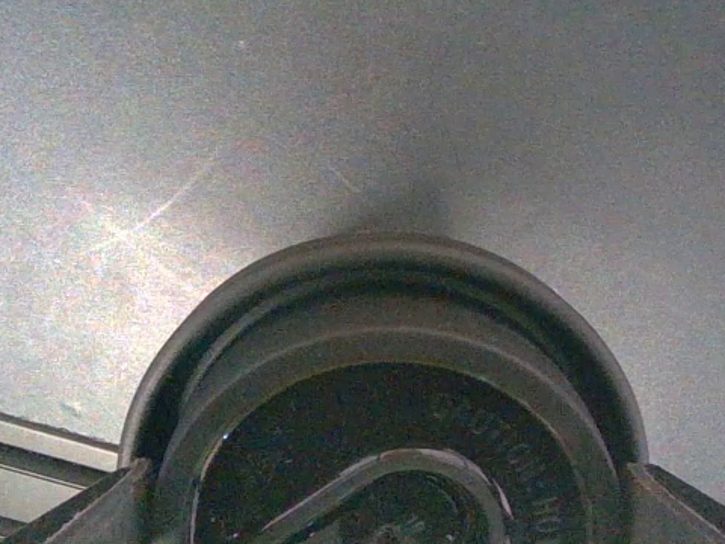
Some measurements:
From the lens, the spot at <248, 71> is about 188 mm away.
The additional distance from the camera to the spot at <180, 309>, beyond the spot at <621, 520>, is 114 mm.
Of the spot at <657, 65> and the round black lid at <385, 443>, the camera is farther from the spot at <657, 65>.
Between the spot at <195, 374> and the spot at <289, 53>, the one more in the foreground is the spot at <195, 374>.
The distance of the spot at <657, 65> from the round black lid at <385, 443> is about 164 mm.
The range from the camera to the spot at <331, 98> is 190 mm.
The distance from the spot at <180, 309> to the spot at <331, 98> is 87 mm.
